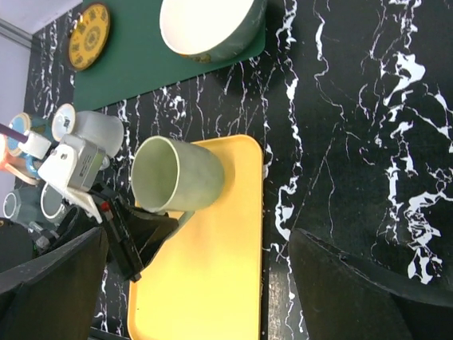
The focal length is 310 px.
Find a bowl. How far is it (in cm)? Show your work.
Position in the image: (207, 31)
Edges: (160, 31), (257, 31)
Size in pixels = 257 − 160 = 97 px
Actual size ≈ 13.4 cm
Distance from the camera = focal length × actual size / size in pixels = 310 × 13.4 / 97 = 42.8 cm
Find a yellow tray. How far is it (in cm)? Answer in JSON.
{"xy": [193, 314], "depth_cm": 43.2}
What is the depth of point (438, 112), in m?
0.305
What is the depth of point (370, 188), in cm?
33.0
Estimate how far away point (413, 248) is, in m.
0.302
